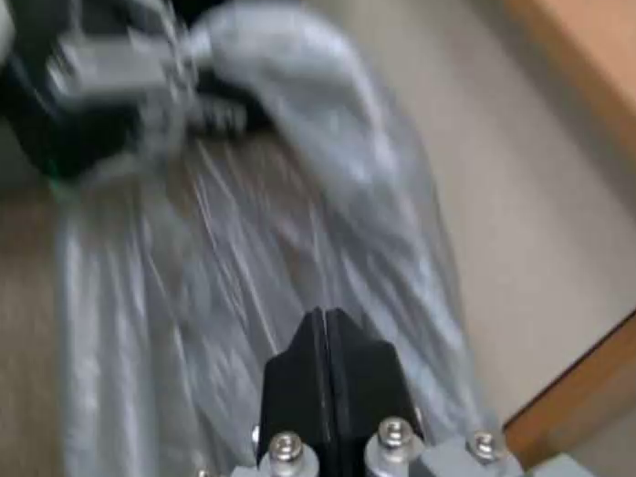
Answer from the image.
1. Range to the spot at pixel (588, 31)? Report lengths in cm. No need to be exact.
22 centimetres
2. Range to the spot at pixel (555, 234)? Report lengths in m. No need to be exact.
0.24 metres
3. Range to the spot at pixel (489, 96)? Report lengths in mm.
266 millimetres
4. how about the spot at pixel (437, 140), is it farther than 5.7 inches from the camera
yes
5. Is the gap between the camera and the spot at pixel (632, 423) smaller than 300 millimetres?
no
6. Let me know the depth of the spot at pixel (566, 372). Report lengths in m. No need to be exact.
0.25 metres
